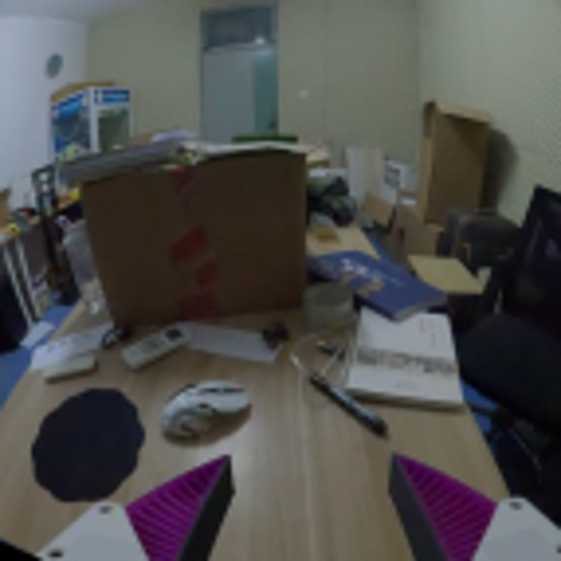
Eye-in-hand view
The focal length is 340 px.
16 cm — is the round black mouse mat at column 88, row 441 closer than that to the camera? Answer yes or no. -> No.
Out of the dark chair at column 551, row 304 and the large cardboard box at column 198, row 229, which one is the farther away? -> dark chair
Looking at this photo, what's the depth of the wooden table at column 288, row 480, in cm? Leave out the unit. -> 34.5
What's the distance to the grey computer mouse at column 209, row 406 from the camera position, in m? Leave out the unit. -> 0.417
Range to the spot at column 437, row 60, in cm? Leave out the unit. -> 259.0
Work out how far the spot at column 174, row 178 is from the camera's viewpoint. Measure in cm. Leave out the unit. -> 55.9
